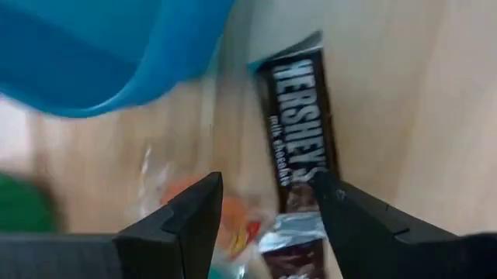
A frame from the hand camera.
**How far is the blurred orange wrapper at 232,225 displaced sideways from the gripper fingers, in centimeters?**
Estimate: 1.8 centimeters left.

